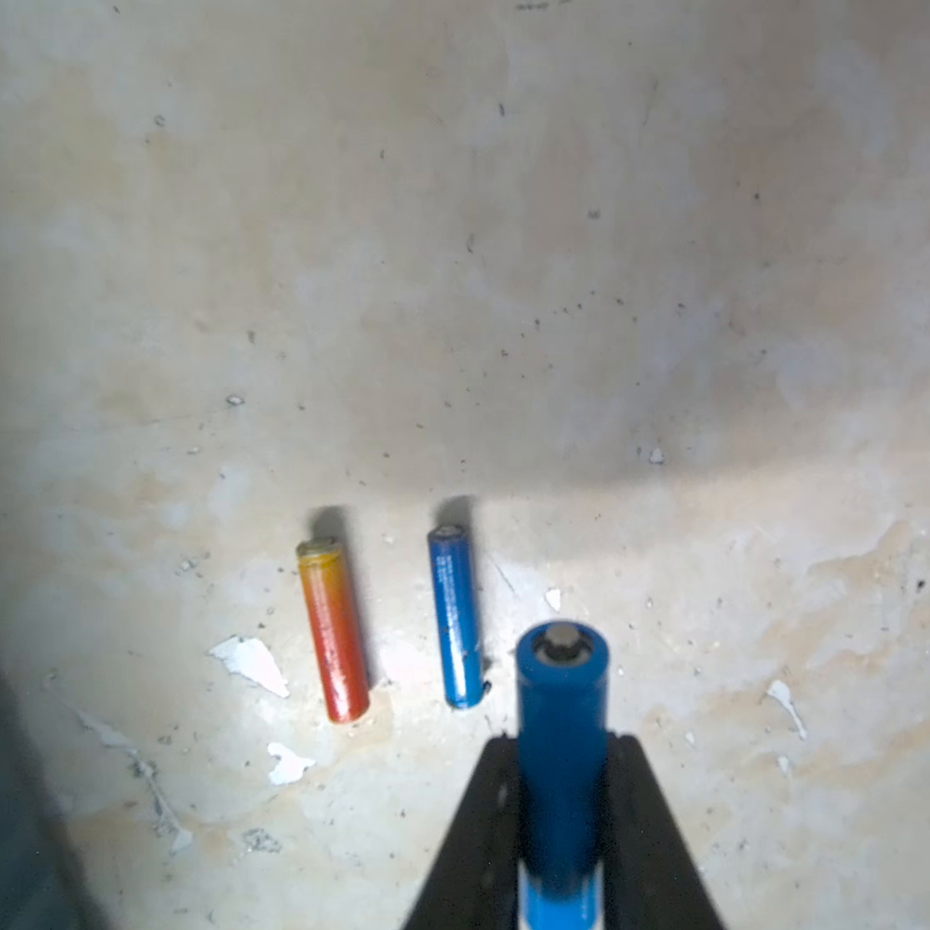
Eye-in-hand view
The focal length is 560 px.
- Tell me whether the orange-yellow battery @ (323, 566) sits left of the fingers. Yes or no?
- Yes.
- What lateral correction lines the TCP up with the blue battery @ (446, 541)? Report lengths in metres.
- 0.022 metres left, more or less.
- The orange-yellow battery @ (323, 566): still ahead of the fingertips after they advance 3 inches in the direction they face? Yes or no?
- No.
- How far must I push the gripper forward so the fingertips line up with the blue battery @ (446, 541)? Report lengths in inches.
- Around 1.8 inches to go.
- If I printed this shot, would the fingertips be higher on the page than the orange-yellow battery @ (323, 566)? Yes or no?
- No.
